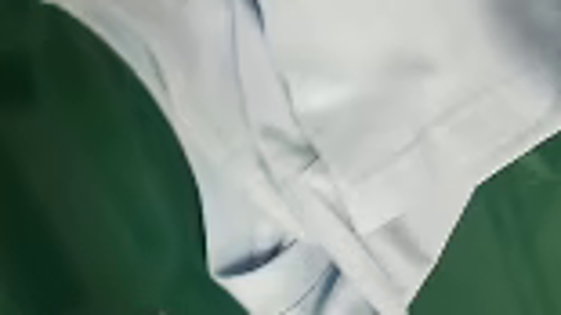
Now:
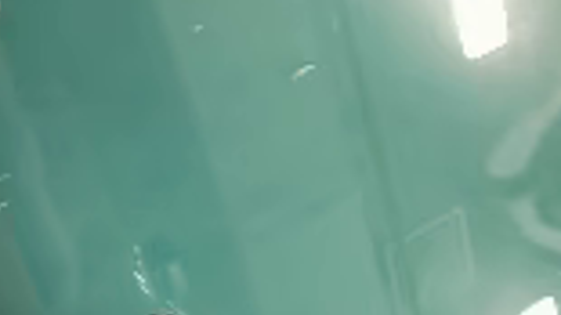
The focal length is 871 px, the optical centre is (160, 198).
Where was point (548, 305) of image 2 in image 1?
out of view
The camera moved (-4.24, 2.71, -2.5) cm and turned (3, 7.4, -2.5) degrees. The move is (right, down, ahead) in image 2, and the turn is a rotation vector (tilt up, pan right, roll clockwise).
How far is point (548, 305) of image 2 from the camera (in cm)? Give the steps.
Match in image 1: out of view, so can't triangulate
Depth ≈ 47.7 cm
